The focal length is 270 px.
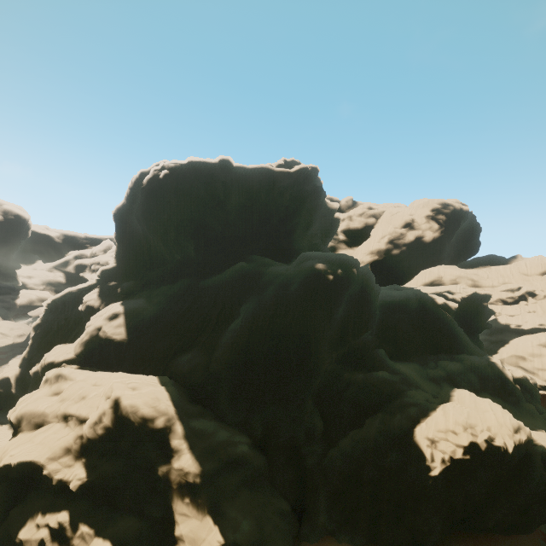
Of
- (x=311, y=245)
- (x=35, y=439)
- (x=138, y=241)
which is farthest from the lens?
(x=311, y=245)

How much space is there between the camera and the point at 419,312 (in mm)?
41562

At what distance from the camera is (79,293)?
1850 inches

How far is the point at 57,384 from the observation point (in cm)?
2689

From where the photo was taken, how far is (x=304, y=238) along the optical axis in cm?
5356

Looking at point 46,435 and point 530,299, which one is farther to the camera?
point 530,299

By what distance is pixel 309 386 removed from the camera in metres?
31.0

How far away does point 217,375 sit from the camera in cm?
3188

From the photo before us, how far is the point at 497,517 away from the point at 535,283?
6888 cm

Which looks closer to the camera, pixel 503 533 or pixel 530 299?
pixel 503 533

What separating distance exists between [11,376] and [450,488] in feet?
195

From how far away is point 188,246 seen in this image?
47.4 m

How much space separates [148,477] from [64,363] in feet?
74.7

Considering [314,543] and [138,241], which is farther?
[138,241]

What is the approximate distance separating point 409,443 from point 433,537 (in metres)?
5.79

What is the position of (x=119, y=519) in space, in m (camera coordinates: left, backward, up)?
(10.99, -19.48, -17.57)

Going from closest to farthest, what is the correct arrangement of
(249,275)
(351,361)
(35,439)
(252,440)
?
(35,439), (252,440), (351,361), (249,275)

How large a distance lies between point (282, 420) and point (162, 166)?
4231 centimetres

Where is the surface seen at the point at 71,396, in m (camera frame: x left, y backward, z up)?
(18.75, -25.38, -11.46)

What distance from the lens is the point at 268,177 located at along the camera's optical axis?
4844 centimetres

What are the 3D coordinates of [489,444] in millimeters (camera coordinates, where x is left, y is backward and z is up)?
(-15769, -19906, -12535)

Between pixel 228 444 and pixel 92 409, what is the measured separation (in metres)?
12.3

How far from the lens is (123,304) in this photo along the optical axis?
4088 centimetres
